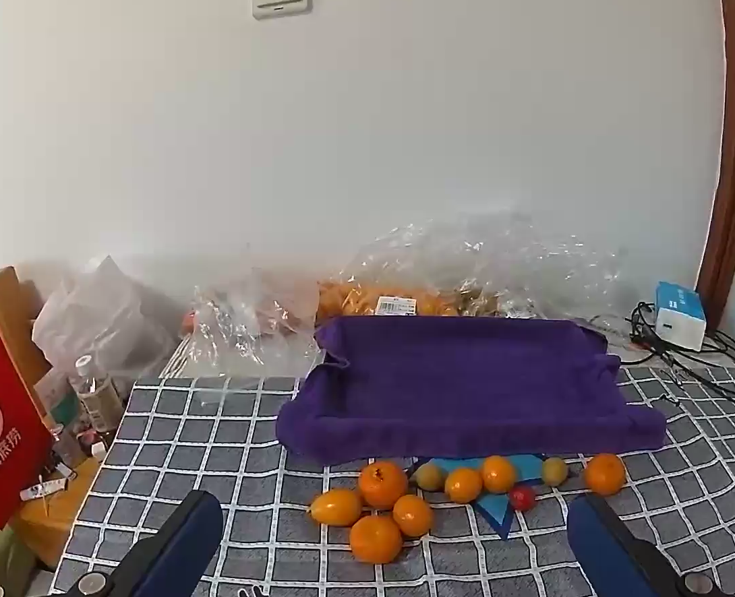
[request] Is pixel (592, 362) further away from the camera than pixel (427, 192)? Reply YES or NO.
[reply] NO
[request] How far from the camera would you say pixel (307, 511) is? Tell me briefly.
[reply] Looks like 0.313m.
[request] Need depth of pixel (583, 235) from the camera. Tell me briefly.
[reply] 0.649m or so.
